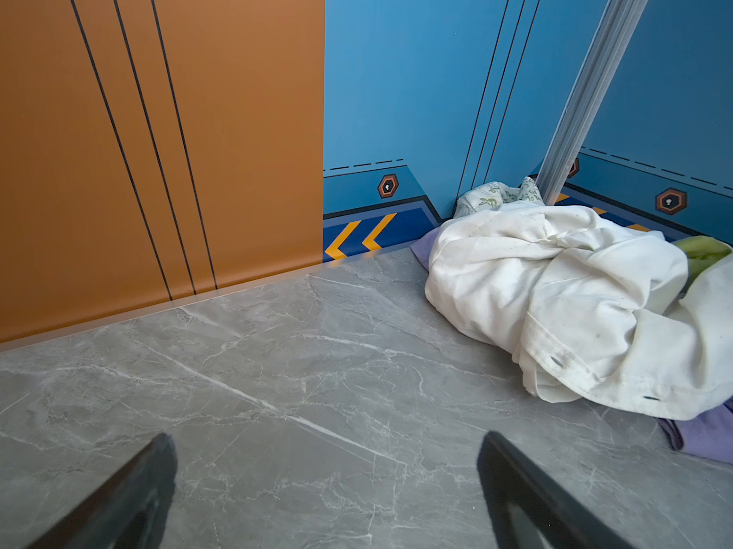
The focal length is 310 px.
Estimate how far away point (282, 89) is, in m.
0.429
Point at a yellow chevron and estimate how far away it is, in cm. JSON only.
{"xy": [333, 251], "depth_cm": 61.5}
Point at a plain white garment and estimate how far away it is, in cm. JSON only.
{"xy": [562, 286], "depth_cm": 36.5}
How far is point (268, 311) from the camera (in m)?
0.477
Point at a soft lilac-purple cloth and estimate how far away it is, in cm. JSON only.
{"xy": [420, 246], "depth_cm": 60.8}
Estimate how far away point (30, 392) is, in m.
0.364
